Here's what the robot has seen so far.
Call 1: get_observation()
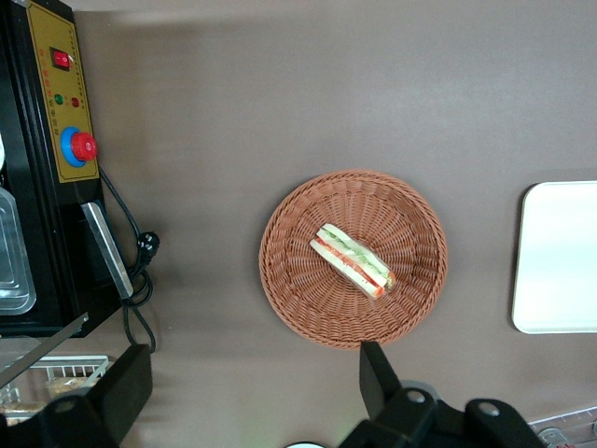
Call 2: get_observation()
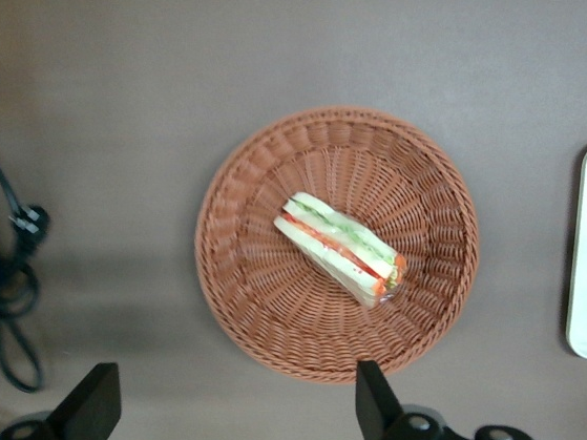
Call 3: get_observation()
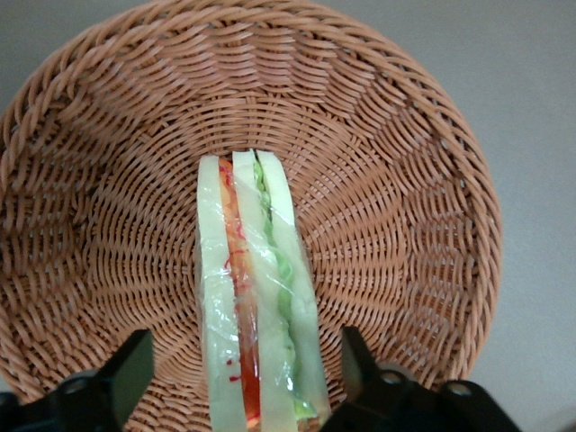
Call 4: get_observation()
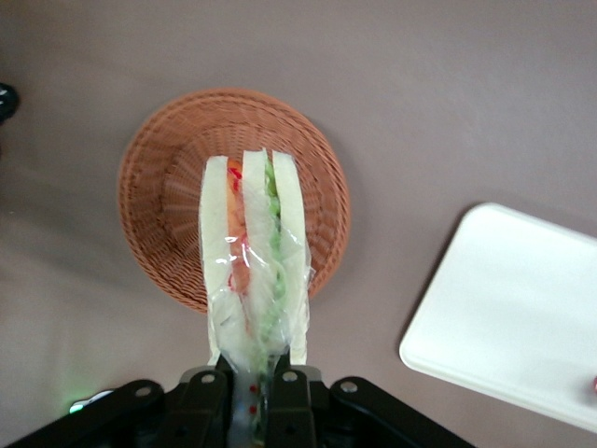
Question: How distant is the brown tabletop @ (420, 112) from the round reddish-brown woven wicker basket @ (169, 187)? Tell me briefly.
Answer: Estimated: 339 millimeters.

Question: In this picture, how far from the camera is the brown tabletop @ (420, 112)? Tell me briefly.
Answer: 441 millimeters, roughly.

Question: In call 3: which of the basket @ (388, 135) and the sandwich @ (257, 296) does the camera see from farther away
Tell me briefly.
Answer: The basket is more distant.

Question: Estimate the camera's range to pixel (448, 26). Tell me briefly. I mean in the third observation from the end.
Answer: It's roughly 445 millimeters from the lens.

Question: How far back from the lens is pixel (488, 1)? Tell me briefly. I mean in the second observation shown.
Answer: It's 443 millimeters away.

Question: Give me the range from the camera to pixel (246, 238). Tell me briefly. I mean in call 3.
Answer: Pixel (246, 238) sits about 165 millimeters away.

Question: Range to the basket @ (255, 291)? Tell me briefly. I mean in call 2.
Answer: Approximately 469 millimeters.

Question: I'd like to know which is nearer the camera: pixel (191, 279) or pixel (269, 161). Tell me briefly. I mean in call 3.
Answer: Pixel (269, 161) is in front.

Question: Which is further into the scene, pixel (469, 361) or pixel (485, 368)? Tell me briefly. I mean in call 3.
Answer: Pixel (485, 368) is more distant.

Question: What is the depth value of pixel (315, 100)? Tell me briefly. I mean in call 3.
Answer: 213 millimeters from the camera.

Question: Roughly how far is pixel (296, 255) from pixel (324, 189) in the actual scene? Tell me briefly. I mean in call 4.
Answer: Somewhere around 318 millimeters.

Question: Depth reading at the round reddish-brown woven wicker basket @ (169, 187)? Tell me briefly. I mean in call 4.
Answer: It's about 489 millimeters away.

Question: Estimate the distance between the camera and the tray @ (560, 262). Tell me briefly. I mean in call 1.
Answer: 607 millimeters.

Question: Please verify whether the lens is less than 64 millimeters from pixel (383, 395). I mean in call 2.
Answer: No

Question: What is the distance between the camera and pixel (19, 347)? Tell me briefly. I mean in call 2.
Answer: Estimated at 489 millimeters.

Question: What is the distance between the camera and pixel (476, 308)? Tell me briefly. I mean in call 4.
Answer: The depth is 505 millimeters.

